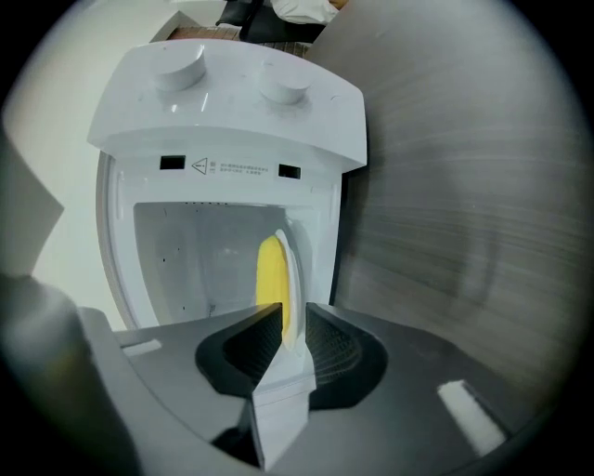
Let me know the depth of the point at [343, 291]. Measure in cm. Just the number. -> 16.4
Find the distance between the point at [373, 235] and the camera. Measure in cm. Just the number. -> 12.8
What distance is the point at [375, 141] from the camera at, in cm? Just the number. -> 11.5
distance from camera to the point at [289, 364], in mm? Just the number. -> 201
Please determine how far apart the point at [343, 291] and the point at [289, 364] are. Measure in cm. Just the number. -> 18.2
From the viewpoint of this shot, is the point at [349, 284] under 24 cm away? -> yes
